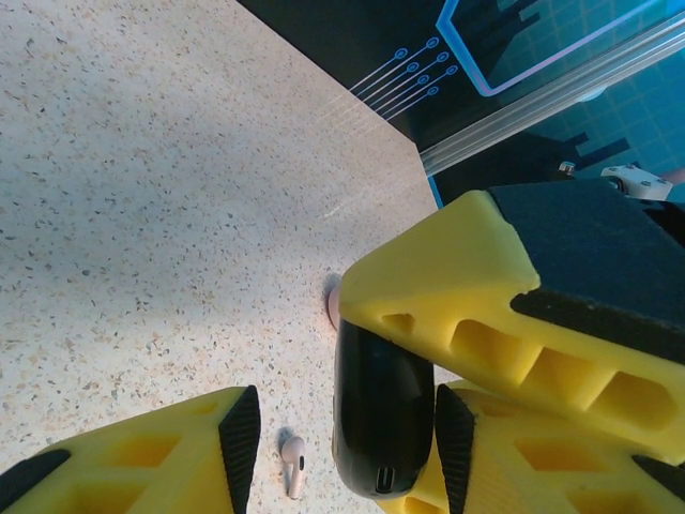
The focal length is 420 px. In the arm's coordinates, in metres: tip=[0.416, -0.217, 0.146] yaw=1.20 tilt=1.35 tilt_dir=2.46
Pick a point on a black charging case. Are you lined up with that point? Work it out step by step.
Black charging case: at (382, 423)
Going straight down, the gripper lands at: (348, 409)
Error right in the picture ≈ -0.003 m
Error up in the picture ≈ -0.006 m
Picture right, in the arm's axes = (cos(yaw), sin(yaw)) = (cos(1.20), sin(1.20)) = (0.362, 0.932)
Picture up, in the arm's axes = (-sin(yaw), cos(yaw)) = (-0.932, 0.362)
Move = error right × picture right + error up × picture up = -0.003 × (0.362, 0.932) + (-0.006) × (-0.932, 0.362) = (0.005, -0.005) m
Target = tip + move = (0.416, -0.217) + (0.005, -0.005) = (0.421, -0.222) m
Distance to move = √(0.005² + (-0.005)²) = 0.007 m
Lined up (within 0.02 m)? 0.007 < 0.02, so yes
